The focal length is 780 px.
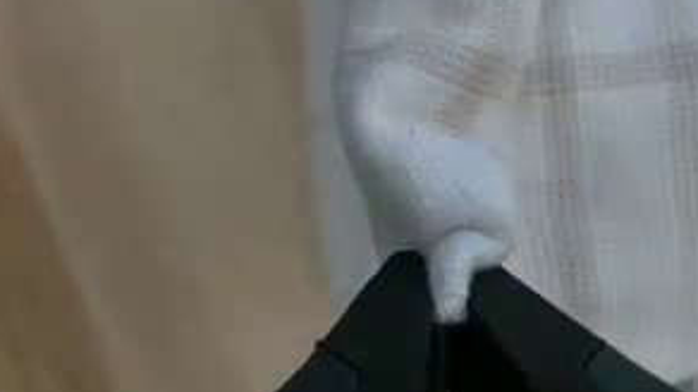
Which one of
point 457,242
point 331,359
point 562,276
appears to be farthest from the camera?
point 562,276

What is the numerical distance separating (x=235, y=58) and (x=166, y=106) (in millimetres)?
25

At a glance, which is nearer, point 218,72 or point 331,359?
point 331,359

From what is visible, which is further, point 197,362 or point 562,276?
point 197,362

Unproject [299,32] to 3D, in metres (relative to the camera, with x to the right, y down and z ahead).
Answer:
(-0.013, -0.045, 0.212)

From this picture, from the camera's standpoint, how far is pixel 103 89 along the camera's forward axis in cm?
22.9

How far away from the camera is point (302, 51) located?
0.213 meters

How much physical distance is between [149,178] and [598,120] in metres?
0.128

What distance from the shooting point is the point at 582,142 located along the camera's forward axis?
0.587 feet

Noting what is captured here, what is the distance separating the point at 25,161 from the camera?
23.8cm

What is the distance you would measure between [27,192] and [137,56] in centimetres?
5.6

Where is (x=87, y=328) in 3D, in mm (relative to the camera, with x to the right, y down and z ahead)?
(-81, 41, 243)

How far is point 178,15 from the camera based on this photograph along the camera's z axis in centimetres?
22.0

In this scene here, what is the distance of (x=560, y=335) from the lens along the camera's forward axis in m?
0.077

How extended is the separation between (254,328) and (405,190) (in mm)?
139

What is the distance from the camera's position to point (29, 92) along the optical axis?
9.22 inches

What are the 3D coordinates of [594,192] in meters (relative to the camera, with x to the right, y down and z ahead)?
(0.058, -0.001, 0.181)

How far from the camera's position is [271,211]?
22.3 cm

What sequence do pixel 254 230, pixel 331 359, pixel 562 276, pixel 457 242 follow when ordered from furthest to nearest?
1. pixel 254 230
2. pixel 562 276
3. pixel 457 242
4. pixel 331 359

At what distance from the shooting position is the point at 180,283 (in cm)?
23.3

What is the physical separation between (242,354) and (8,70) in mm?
111

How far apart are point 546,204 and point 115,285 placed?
0.434 ft

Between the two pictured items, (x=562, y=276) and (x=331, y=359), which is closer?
(x=331, y=359)
